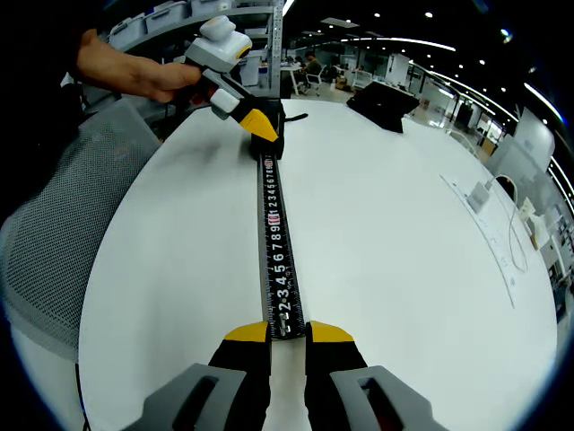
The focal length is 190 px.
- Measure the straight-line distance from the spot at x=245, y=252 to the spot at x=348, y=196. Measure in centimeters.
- about 13.8 cm
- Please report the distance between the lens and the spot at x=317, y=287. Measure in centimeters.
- about 14.8 cm
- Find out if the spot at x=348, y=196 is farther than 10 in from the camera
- nope
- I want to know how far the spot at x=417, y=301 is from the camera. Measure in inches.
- about 5.5 in
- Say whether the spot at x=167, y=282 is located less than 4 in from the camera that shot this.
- nope
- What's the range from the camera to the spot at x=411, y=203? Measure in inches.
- about 8.8 in
